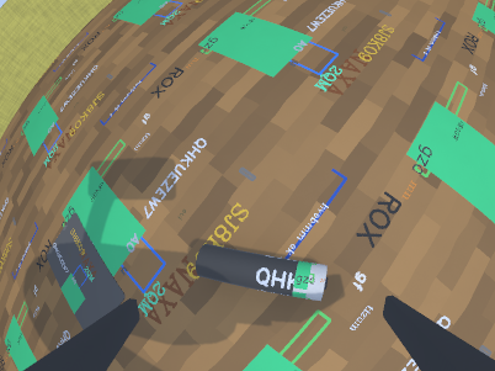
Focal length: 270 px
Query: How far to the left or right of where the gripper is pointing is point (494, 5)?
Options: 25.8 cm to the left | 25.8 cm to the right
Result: 25.8 cm to the right
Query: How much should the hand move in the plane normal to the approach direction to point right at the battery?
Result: 0.1 cm to the right, 0.9 cm up
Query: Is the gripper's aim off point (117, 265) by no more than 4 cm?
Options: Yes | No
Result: No
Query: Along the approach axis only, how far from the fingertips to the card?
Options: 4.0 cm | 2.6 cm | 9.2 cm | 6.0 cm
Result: 6.0 cm
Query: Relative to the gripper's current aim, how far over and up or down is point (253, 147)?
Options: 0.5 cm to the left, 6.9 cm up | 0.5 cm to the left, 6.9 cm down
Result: 0.5 cm to the left, 6.9 cm up
